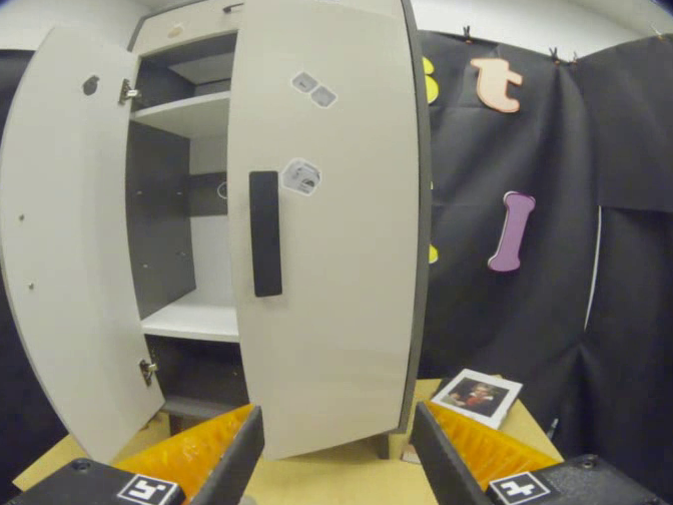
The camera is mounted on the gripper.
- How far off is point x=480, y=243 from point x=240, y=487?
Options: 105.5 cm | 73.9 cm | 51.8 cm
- 105.5 cm
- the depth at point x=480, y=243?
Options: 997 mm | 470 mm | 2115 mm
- 997 mm
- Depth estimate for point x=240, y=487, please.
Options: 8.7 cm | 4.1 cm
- 8.7 cm
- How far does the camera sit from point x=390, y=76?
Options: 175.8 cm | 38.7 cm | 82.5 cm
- 38.7 cm
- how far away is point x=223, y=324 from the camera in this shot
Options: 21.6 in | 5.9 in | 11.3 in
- 21.6 in
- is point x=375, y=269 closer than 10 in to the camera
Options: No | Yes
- No
